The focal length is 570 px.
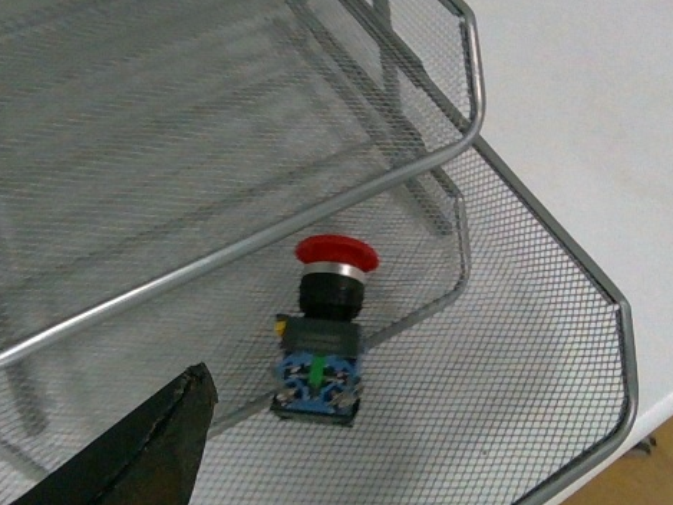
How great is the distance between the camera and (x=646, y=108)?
1.479ft

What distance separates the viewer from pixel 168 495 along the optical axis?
0.291ft

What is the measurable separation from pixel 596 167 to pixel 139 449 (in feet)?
1.36

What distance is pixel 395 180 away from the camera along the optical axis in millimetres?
217

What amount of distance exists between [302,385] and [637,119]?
1.218 feet

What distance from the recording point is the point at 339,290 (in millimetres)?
247

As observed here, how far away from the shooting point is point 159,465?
0.278 ft

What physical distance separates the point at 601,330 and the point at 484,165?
91mm

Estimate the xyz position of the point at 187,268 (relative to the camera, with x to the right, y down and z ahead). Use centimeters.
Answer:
(-5.2, 0.6, 20.4)

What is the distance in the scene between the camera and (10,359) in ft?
0.62

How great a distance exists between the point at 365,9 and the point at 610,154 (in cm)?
25.4

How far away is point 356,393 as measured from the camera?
0.744 ft

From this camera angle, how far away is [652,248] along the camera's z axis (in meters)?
0.38

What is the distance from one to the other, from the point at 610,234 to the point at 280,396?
27.1cm

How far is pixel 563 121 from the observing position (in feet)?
1.46

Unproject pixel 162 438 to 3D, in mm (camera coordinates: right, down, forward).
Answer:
(-25, 27, 84)

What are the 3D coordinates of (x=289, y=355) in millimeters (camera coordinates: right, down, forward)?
(-19, 42, 238)
